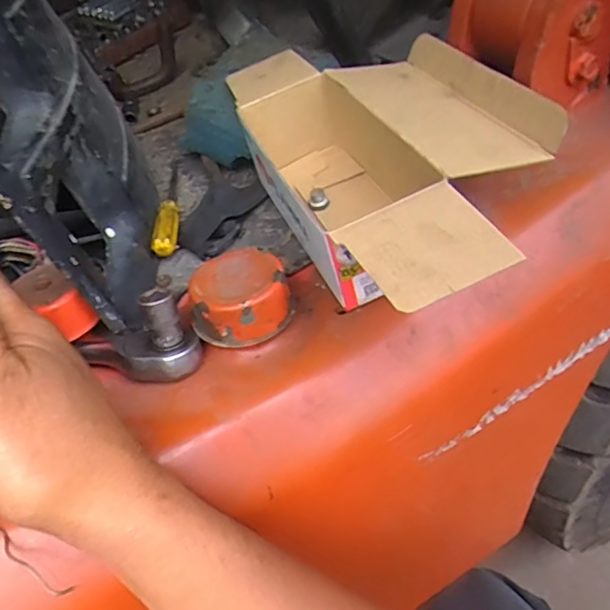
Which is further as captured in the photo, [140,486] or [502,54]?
[502,54]

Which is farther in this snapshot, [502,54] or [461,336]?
[502,54]

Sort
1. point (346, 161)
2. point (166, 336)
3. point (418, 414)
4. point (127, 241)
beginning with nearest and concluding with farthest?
1. point (166, 336)
2. point (418, 414)
3. point (127, 241)
4. point (346, 161)

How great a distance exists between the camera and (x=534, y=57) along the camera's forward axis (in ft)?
1.130

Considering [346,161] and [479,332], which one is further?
[346,161]

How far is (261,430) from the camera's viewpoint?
0.287m

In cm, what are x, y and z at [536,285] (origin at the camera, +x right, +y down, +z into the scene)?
(14.9, -1.2, 33.6)

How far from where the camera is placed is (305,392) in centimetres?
29.6

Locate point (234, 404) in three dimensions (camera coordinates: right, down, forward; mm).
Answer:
(-39, 55, 289)

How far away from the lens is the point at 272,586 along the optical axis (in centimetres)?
22.8

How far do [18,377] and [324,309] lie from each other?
0.181 metres

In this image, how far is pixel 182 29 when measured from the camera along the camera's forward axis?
0.795m

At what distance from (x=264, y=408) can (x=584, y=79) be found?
0.312m

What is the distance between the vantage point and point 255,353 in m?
0.311

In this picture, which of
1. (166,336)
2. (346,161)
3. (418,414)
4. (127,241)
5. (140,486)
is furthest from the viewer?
(346,161)

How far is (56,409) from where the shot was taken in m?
0.205

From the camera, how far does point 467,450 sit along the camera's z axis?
1.739 ft

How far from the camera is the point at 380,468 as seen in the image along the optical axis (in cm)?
32.5

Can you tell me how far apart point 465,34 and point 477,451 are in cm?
38.0

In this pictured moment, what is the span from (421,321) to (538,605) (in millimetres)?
415

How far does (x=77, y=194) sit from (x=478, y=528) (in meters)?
0.485

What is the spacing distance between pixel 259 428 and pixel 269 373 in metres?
0.032

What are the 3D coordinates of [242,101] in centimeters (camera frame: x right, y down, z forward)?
(-4.7, -15.4, 39.5)
